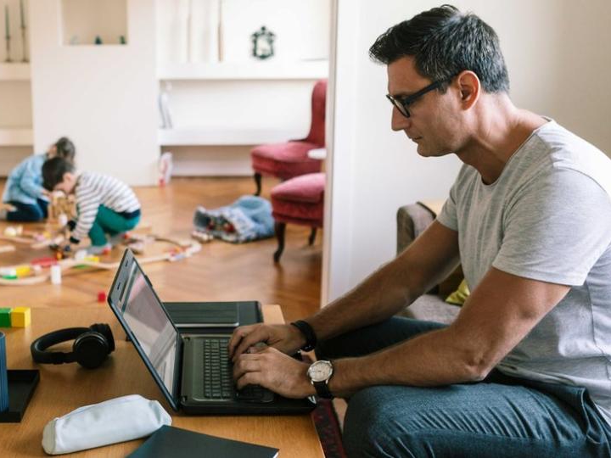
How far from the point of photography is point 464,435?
5.06ft

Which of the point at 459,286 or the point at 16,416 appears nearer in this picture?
the point at 16,416

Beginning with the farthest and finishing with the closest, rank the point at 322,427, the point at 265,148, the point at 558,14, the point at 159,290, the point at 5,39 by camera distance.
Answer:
the point at 5,39 → the point at 265,148 → the point at 159,290 → the point at 558,14 → the point at 322,427

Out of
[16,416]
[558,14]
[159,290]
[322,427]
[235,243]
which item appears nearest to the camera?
[16,416]

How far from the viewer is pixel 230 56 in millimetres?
7287

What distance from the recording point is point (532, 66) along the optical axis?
338 centimetres

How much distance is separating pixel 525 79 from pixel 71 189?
2562mm

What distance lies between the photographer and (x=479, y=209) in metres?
1.80

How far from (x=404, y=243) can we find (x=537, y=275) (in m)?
1.33

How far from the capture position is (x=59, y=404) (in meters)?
1.53

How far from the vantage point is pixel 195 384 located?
160 centimetres

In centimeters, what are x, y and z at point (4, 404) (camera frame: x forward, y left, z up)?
(146, 50, -29)

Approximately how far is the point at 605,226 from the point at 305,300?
8.36 feet

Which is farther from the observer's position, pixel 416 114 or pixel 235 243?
pixel 235 243

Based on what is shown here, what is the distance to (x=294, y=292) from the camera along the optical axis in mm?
4145

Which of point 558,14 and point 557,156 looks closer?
point 557,156

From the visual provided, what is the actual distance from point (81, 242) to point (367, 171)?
7.25 ft

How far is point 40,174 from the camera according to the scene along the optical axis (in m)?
5.72

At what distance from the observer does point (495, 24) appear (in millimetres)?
3328

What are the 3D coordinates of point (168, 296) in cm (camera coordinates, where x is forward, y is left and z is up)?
(404, 63, -31)

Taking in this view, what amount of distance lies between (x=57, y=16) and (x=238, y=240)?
277 cm

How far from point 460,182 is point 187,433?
2.84 feet

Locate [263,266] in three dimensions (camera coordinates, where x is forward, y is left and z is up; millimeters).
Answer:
(4612, 219, -196)
